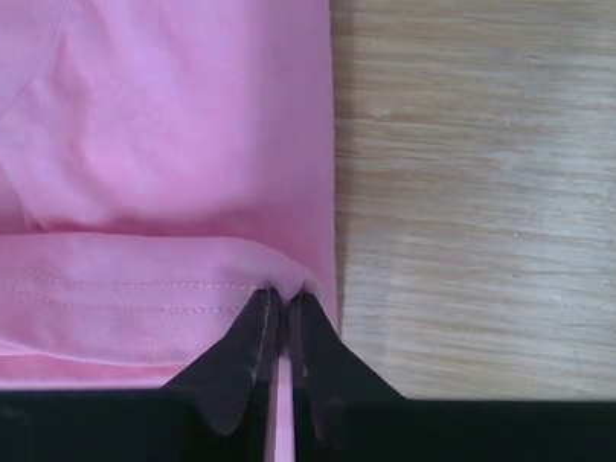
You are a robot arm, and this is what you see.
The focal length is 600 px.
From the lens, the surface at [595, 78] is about 158 millimeters away.
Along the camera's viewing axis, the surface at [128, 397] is 34 millimeters out.
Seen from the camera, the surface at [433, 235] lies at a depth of 180 millimeters.
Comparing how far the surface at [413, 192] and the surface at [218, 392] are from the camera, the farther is the surface at [413, 192].
